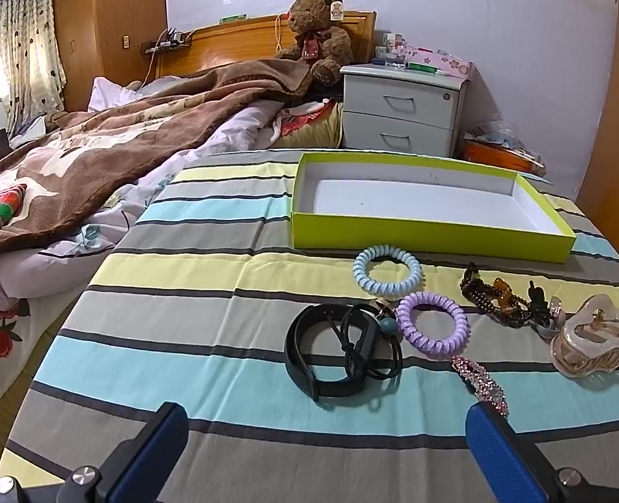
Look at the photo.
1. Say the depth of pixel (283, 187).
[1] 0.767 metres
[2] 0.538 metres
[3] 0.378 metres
[3] 0.378 metres
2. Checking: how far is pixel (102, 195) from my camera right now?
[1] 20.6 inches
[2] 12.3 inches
[1] 20.6 inches
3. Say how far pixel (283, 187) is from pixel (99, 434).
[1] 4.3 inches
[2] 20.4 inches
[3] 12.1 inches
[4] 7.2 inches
[3] 12.1 inches
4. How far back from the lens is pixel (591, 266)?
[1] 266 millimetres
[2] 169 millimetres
[1] 266 millimetres
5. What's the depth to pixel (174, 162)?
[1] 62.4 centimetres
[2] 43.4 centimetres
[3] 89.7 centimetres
[1] 62.4 centimetres
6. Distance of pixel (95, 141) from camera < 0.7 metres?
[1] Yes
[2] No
[2] No
